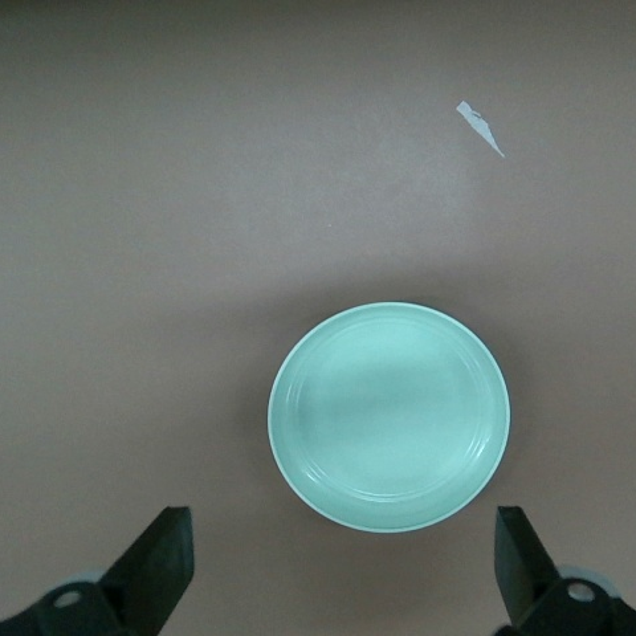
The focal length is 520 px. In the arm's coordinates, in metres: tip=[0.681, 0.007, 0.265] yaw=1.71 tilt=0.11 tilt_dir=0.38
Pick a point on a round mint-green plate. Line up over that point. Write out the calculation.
Round mint-green plate: pixel (390, 407)
Spot straight below the gripper: (356, 335)
Offset right in the picture ≈ 0.026 m
Offset up in the picture ≈ -0.063 m
Picture right, in the arm's axes = (cos(yaw), sin(yaw)) = (cos(1.71), sin(1.71)) = (-0.139, 0.990)
Picture up, in the arm's axes = (-sin(yaw), cos(yaw)) = (-0.990, -0.139)
Move = offset right · picture right + offset up · picture up = 0.026 · (-0.139, 0.990) + (-0.063) · (-0.990, -0.139) = (0.059, 0.034) m
Goal = tip + move = (0.681, 0.007) + (0.059, 0.034) = (0.740, 0.041) m
Distance to move = √(0.059² + 0.034²) = 0.068 m
Already lined up (within 0.02 m)? 0.068 ≥ 0.02, so no
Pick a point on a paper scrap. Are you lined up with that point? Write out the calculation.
Paper scrap: pixel (467, 111)
Spot straight below the gripper: (356, 335)
Offset right in the picture ≈ 0.091 m
Offset up in the picture ≈ 0.177 m
Picture right, in the arm's axes = (cos(yaw), sin(yaw)) = (cos(1.71), sin(1.71)) = (-0.139, 0.990)
Picture up, in the arm's axes = (-sin(yaw), cos(yaw)) = (-0.990, -0.139)
Move = offset right · picture right + offset up · picture up = 0.091 · (-0.139, 0.990) + 0.177 · (-0.990, -0.139) = (-0.188, 0.065) m
Goal = tip + move = (0.681, 0.007) + (-0.188, 0.065) = (0.493, 0.072) m
Distance to move = √((-0.188)² + 0.065²) = 0.199 m
Lined up (within 0.02 m)? 0.199 ≥ 0.02, so no
